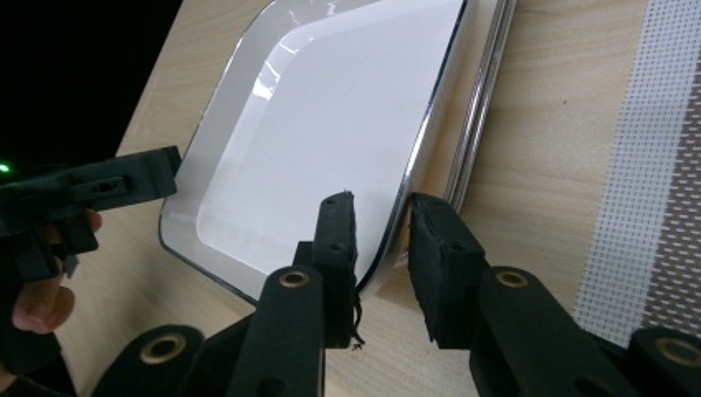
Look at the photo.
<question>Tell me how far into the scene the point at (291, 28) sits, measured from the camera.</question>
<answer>22.0 cm.</answer>
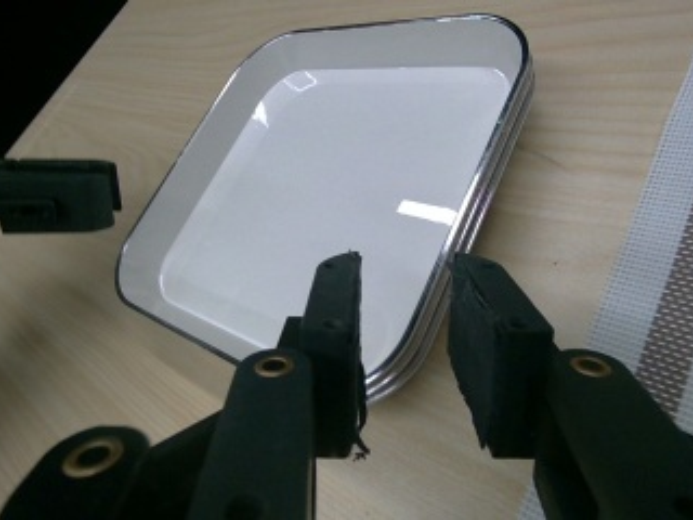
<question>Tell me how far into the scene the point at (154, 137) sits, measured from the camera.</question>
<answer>31.8 cm.</answer>
